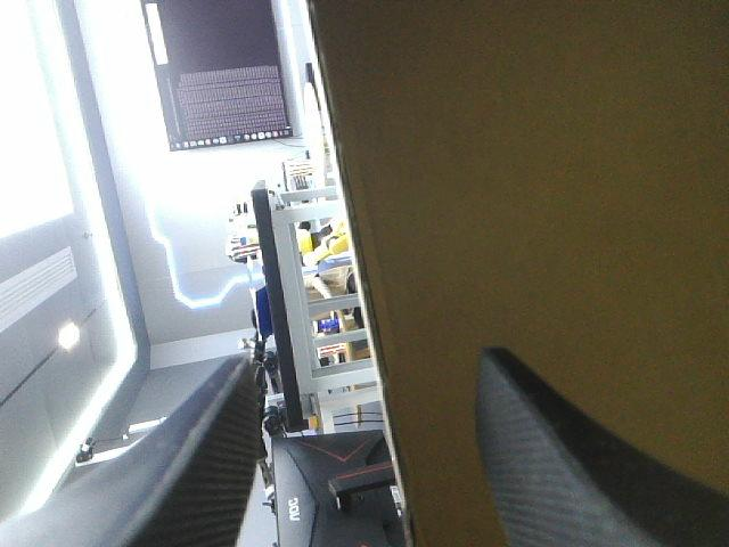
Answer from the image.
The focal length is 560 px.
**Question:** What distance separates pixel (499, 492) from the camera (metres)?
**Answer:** 0.10 metres

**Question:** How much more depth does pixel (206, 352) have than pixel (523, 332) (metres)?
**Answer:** 4.86 metres

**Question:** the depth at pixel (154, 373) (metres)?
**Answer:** 4.90 metres

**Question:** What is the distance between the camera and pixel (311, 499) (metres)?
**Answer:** 1.49 metres

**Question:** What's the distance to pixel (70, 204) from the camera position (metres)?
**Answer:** 4.22 metres

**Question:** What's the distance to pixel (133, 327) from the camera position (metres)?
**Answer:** 4.76 metres

